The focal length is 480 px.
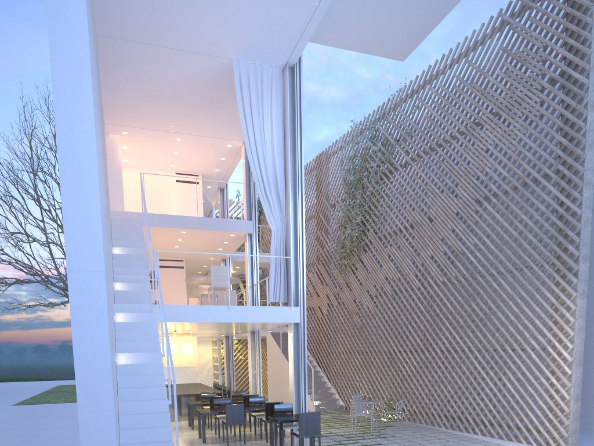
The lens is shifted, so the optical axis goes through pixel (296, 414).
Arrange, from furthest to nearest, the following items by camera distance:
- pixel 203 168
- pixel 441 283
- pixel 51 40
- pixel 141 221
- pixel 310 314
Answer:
pixel 310 314, pixel 203 168, pixel 141 221, pixel 441 283, pixel 51 40

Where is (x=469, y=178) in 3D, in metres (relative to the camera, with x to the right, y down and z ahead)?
(1.82, -2.49, 5.03)

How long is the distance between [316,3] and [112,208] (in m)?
3.53

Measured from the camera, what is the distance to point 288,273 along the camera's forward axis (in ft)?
16.4

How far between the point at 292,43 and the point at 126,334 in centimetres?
308

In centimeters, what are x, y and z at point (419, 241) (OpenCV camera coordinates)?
(148, -210, 577)

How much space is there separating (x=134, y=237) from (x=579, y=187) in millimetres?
4615

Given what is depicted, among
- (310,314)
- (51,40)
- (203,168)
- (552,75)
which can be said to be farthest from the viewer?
(310,314)

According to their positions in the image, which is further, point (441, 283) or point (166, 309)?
point (441, 283)

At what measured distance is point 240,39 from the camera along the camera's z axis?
432cm

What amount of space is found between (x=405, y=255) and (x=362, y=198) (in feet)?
4.34

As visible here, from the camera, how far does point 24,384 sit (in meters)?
16.8

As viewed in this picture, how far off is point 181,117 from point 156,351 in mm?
3386

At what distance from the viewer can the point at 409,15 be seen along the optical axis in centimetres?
437

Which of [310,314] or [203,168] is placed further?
[310,314]

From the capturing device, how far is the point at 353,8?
4260 millimetres

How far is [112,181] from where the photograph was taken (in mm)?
6181

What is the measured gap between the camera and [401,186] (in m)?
6.03

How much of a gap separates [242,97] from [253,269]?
2.25 m

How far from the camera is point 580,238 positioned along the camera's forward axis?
407cm

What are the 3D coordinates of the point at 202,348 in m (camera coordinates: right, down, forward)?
(-2.04, -1.43, 10.26)

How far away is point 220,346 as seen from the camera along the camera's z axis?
34.6 feet

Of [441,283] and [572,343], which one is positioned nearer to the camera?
[572,343]
